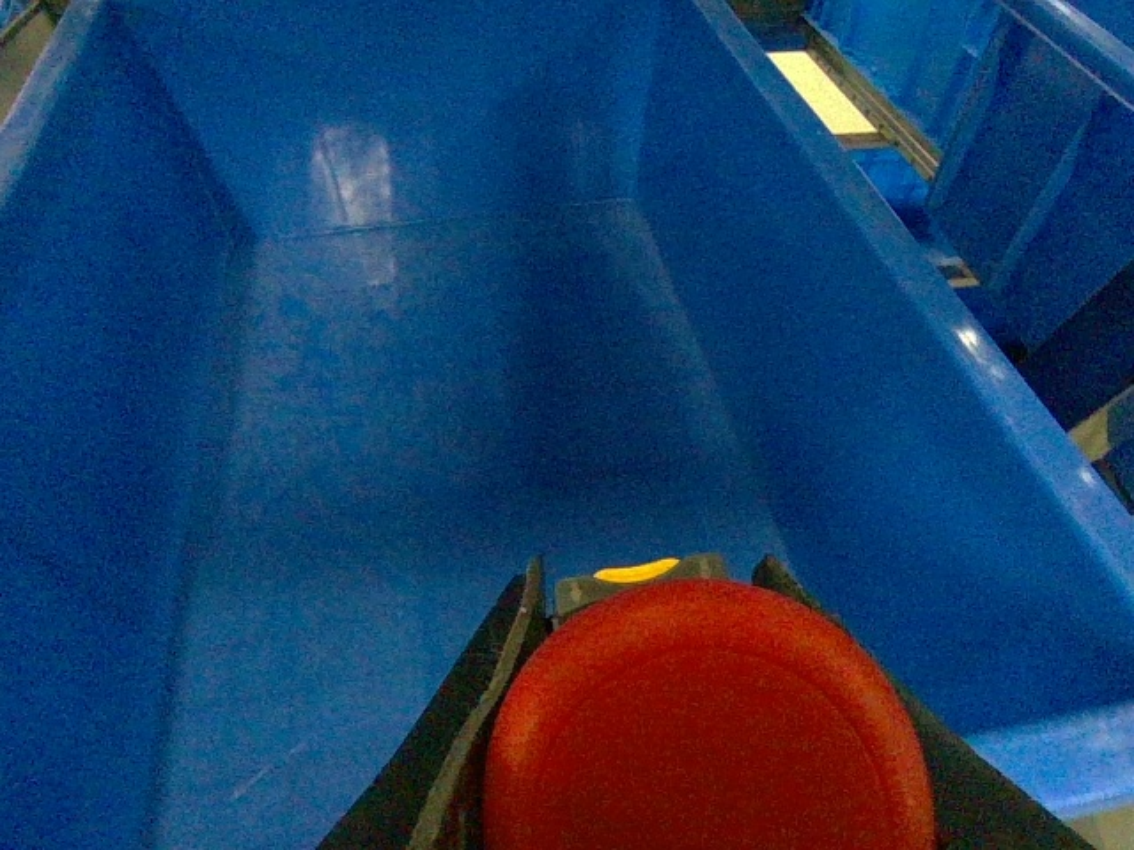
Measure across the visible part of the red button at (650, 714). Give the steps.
Real span ~ 3.8 cm
Endpoints: (498, 714), (908, 714)
Span in the image = 908 - 498 = 410 px
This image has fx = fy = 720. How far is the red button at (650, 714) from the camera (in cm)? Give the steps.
Depth = focal length * real span / span in the image = 720 * 3.8 / 410 = 6.7 cm
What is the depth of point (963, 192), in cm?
54.1
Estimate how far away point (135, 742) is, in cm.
29.8
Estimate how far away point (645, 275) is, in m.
0.513
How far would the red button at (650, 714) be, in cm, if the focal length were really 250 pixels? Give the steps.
Depth = focal length * real span / span in the image = 250 * 3.8 / 410 = 2.3 cm
